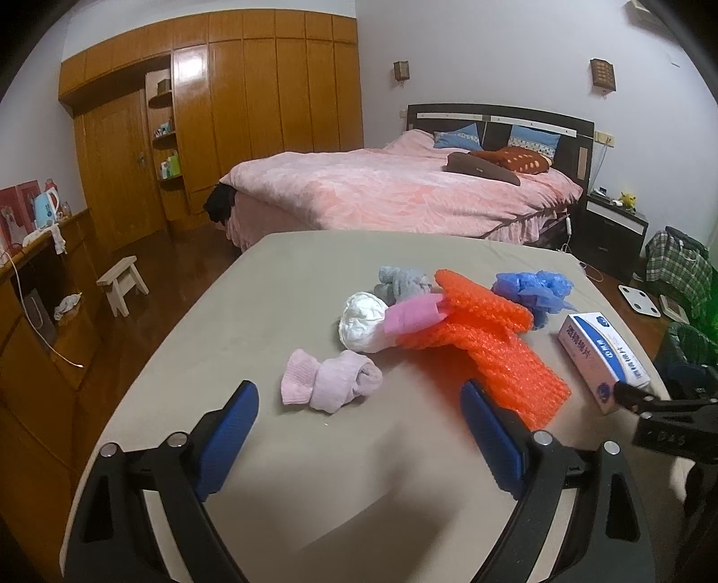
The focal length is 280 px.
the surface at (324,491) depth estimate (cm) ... 13.8
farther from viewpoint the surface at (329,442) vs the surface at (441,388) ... surface at (441,388)
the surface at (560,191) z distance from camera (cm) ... 112.2
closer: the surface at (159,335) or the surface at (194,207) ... surface at (159,335)
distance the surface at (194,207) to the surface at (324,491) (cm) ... 301.3
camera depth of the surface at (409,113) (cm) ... 239.7
